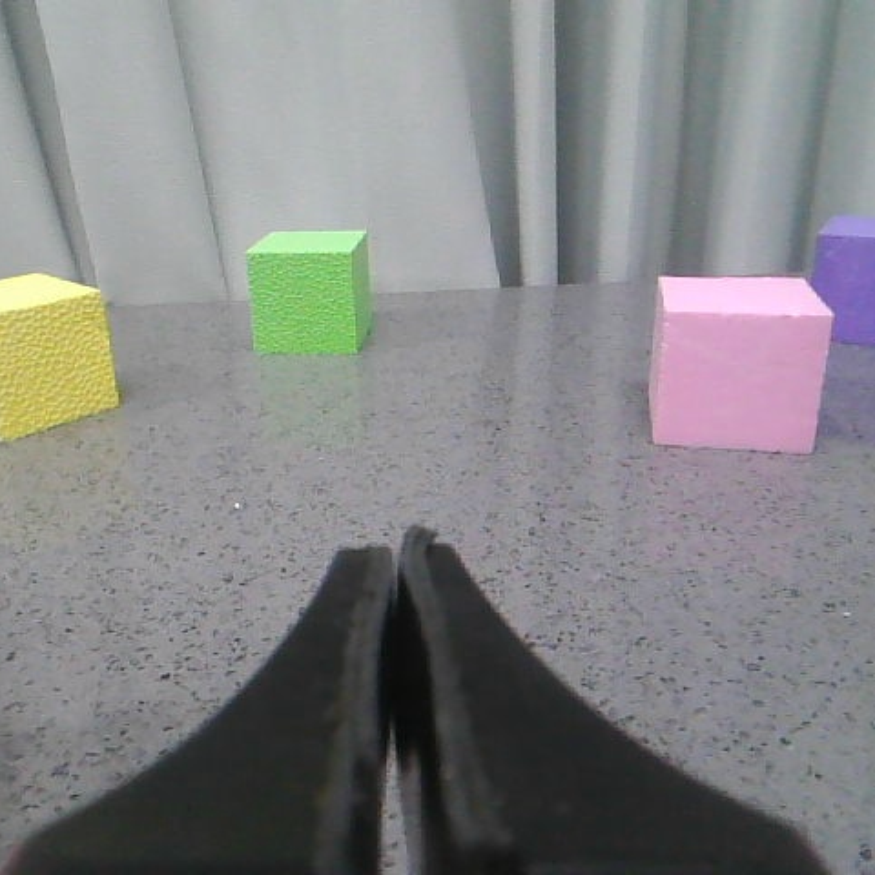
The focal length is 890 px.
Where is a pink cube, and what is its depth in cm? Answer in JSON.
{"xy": [742, 341], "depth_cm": 35.6}
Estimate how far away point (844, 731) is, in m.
0.221
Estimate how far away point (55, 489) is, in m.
0.361
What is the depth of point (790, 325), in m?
0.349
